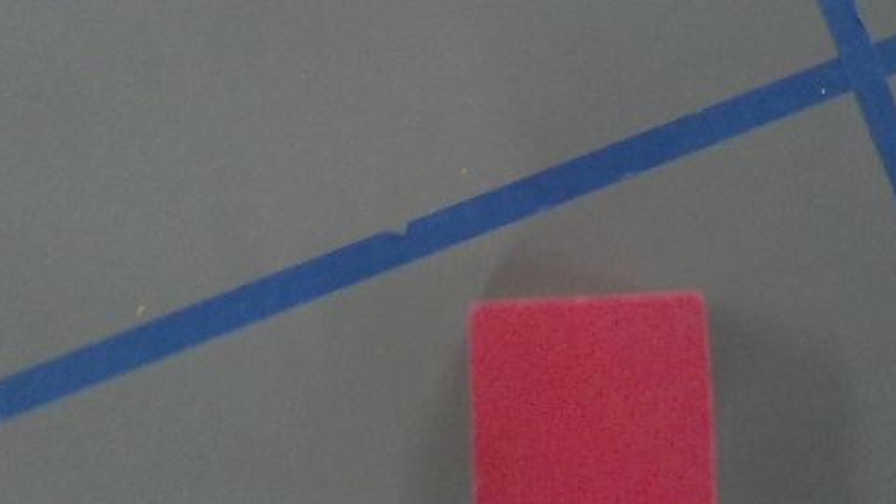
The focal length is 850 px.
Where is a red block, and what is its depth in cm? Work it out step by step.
Position in the image: (591, 387)
Opposite edges: (474, 427), (711, 417)
Size in pixels = √((711 − 474)² + (427 − 417)²) = 237 px
True size ≈ 5.1 cm
Depth = focal length × true size ÷ size in pixels = 850 × 5.1 ÷ 237 = 18.3 cm
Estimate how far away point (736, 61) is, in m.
0.233
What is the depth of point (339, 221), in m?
0.223
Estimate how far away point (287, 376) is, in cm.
22.0
